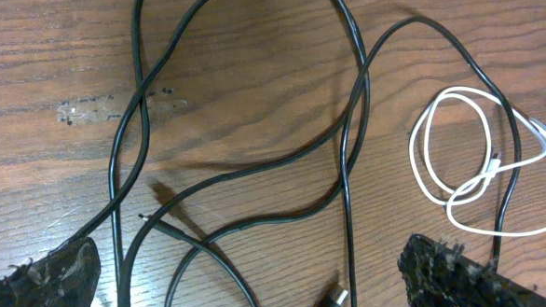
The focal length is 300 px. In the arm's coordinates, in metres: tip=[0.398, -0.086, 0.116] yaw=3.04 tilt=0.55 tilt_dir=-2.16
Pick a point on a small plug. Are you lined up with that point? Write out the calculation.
Small plug: at (329, 306)
Going straight down, the gripper lands at: (197, 214)
Gap right in the picture ≈ 0.103 m
Gap up in the picture ≈ -0.074 m
Picture right, in the arm's axes = (cos(yaw), sin(yaw)) = (cos(3.04), sin(3.04)) = (-0.995, 0.101)
Picture up, in the arm's axes = (-sin(yaw), cos(yaw)) = (-0.101, -0.995)
Move = gap right × picture right + gap up × picture up = 0.103 × (-0.995, 0.101) + (-0.074) × (-0.101, -0.995) = (-0.095, 0.084) m
Target = tip + move = (0.398, -0.086) + (-0.095, 0.084) = (0.303, -0.002) m
Distance to move = √((-0.095)² + 0.084²) = 0.127 m
Lined up (within 0.02 m)? 0.127 ≥ 0.02, so no
